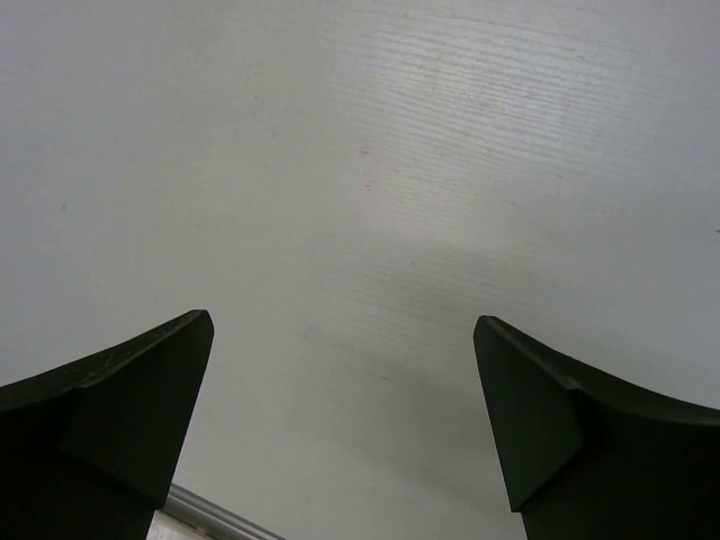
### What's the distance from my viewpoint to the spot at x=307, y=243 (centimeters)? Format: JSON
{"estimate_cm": 30.4}

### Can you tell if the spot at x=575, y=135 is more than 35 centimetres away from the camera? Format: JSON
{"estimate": false}

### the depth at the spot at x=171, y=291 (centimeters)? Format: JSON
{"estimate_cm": 34.7}

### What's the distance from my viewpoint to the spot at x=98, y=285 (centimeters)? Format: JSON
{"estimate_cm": 37.0}

